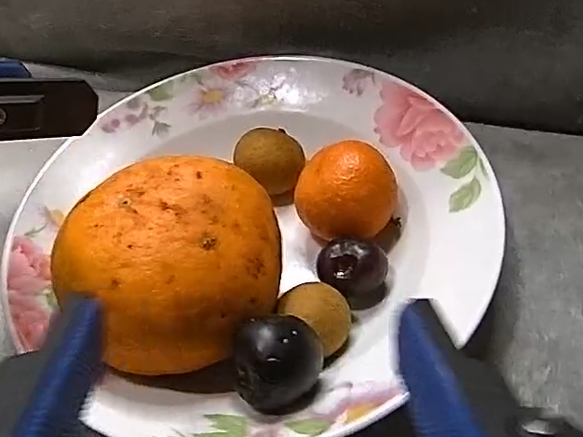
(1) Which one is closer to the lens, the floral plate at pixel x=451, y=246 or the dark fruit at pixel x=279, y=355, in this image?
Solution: the dark fruit
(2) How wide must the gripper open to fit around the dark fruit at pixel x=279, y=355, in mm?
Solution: 23 millimeters
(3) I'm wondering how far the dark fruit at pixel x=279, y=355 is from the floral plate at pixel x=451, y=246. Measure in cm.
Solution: 7.3 centimeters
